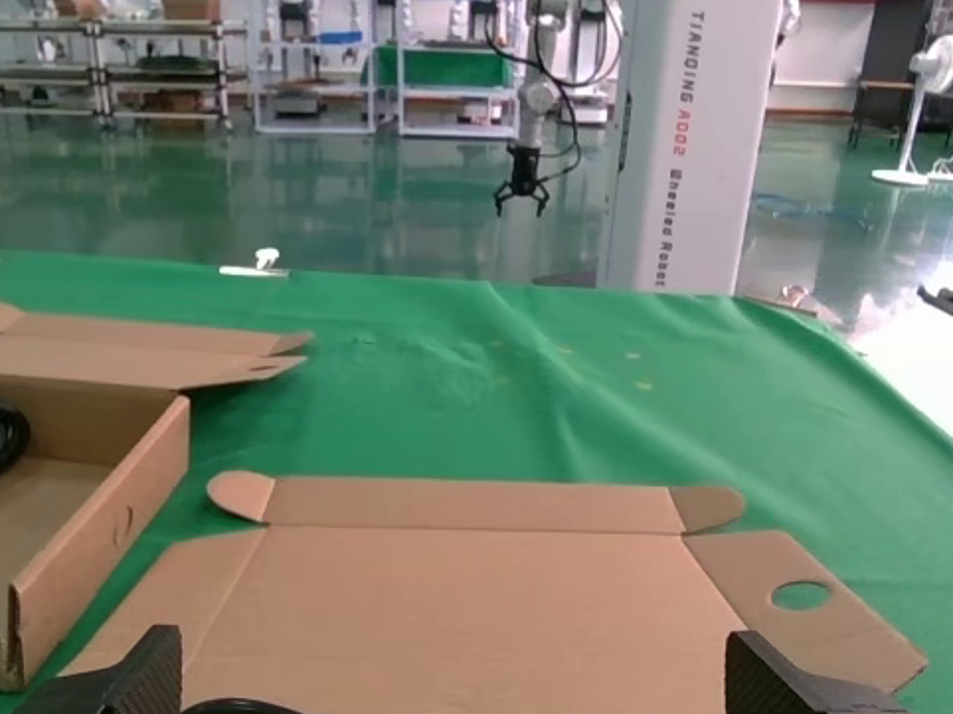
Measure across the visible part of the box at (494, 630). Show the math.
Real size ≈ 34.5 cm
Endpoints: (111, 619), (907, 643)
Apparent size = √((907 − 111)² + (643 − 619)²) = 796 px
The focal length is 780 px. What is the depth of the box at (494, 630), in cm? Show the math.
Distance from the camera = focal length × real size / apparent size = 780 × 34.5 / 796 = 33.8 cm
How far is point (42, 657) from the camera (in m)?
0.322
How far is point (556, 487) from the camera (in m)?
0.453
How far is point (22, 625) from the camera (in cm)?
30.2
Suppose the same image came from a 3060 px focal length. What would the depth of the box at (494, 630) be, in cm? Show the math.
Distance from the camera = focal length × real size / apparent size = 3060 × 34.5 / 796 = 132.6 cm
